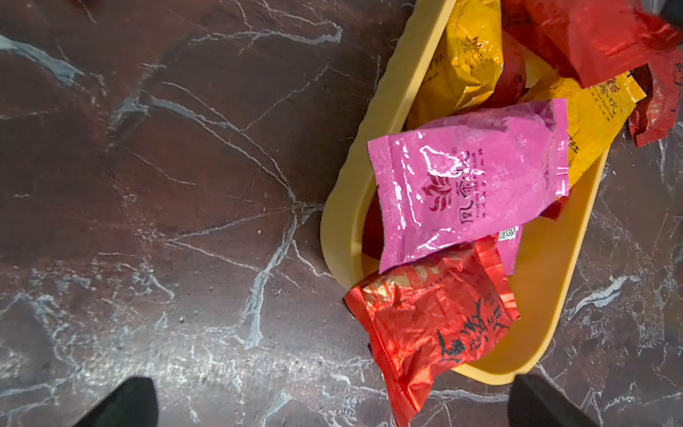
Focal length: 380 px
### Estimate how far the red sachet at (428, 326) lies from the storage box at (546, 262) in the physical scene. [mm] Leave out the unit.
145

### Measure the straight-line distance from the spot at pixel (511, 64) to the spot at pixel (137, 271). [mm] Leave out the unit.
256

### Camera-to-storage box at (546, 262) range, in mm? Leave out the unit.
264

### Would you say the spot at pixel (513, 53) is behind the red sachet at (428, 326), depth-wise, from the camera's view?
Yes.

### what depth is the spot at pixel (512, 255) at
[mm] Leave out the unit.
268

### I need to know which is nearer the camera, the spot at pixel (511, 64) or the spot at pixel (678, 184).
spot at pixel (511, 64)

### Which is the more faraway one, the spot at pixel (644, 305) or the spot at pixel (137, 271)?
spot at pixel (644, 305)

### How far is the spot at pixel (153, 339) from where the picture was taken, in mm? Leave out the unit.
198

